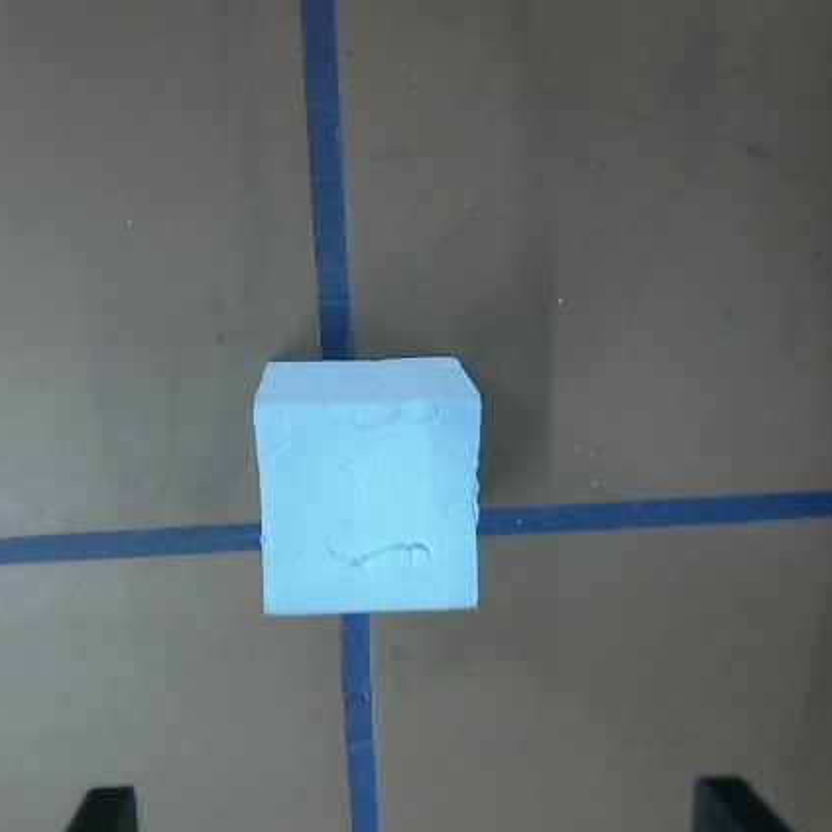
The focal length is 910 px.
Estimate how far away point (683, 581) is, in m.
0.282
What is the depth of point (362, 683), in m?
0.291
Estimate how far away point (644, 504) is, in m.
0.275
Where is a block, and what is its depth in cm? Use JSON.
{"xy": [366, 443], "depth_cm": 22.3}
